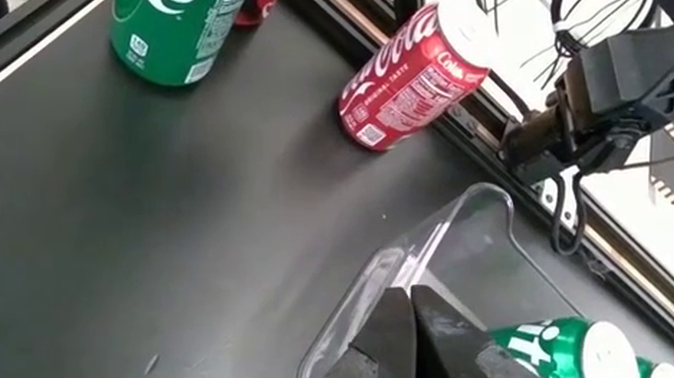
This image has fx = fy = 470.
In comparison with the red soda can @ column 427, row 69, is the green can @ column 174, row 3 positioned left or right in the photo? left
Toward the green can @ column 174, row 3, does the red soda can @ column 427, row 69 need to move up or down in the image? up
Is the red soda can @ column 427, row 69 wider than what fits between fingers that open to 200 millimeters? (Y/N) N
